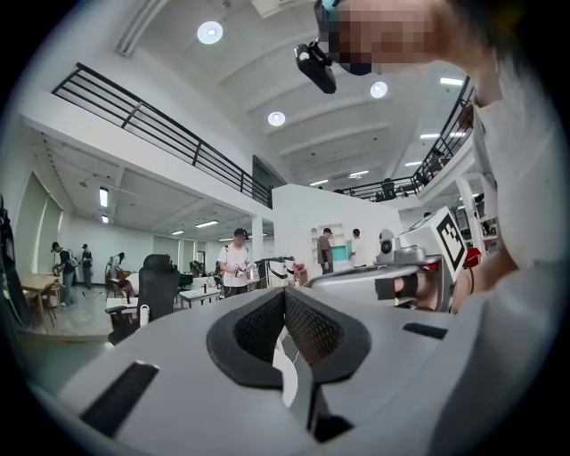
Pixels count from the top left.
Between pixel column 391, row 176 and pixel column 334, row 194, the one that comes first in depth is pixel column 334, row 194.
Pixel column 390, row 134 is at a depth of 4.0 m.
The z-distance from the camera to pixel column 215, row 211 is 3.6 m.
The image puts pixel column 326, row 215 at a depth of 3.8 m.
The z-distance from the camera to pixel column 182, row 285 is 3.9 m.
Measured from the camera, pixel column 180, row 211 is 3.3 m away.
